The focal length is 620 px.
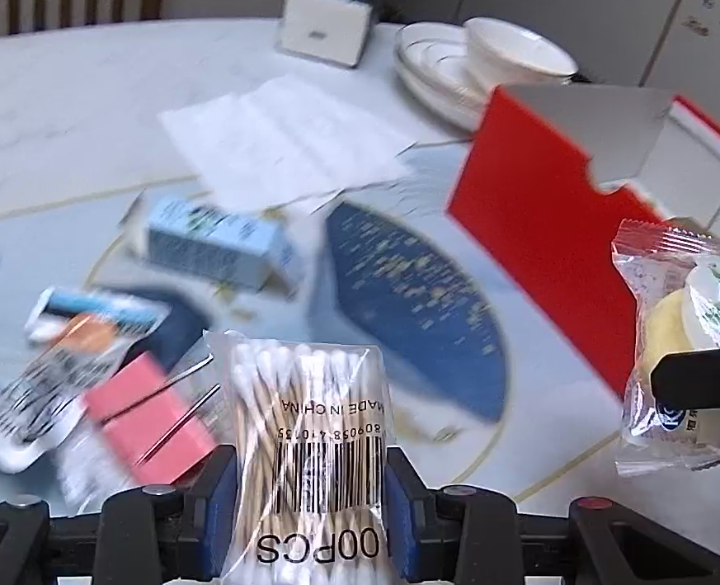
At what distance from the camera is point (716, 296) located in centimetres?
19.4

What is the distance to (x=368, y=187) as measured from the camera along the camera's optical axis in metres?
0.461

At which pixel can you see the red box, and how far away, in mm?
[530, 242], 400 mm

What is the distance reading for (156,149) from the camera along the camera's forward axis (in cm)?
43.3

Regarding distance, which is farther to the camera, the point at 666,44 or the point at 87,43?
the point at 666,44

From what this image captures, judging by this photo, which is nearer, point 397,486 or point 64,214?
point 397,486

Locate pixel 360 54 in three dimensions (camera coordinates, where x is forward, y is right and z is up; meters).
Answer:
(0.615, 0.003, 0.248)

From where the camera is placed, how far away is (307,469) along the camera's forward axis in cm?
14.3

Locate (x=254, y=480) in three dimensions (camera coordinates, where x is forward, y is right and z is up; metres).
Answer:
(0.141, -0.025, -0.045)

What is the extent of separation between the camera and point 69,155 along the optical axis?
40.6cm

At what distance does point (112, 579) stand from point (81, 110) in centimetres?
47.0

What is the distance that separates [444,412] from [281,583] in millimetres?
207

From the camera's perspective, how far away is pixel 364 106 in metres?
0.560

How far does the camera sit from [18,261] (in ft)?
1.064

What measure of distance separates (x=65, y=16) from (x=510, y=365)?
114.3 cm

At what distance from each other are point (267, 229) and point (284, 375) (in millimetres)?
199

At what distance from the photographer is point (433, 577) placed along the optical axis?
98 mm

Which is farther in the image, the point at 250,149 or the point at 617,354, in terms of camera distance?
the point at 250,149
